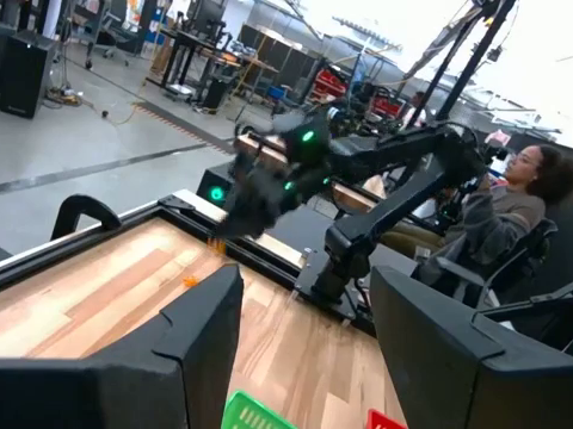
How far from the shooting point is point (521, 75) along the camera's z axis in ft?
14.875

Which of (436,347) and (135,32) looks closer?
(436,347)

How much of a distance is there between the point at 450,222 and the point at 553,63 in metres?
3.766

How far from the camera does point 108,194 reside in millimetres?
2667

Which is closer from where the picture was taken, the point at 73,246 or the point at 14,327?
the point at 14,327

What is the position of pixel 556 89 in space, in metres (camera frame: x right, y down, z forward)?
(3.042, -1.406, 4.413)

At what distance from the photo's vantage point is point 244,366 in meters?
0.507

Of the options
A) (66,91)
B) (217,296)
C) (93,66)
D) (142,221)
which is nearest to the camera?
(217,296)

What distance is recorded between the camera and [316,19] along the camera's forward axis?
508.6 cm

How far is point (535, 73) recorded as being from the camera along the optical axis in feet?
14.645

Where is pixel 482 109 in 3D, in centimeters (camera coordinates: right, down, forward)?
(238.0, -128.4, 474.9)

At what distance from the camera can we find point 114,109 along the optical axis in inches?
177.25

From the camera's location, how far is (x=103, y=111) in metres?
4.282

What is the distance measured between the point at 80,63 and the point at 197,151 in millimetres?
2651

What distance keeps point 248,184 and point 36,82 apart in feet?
11.382

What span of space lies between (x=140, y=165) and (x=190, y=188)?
0.487 metres

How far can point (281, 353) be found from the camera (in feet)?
1.842
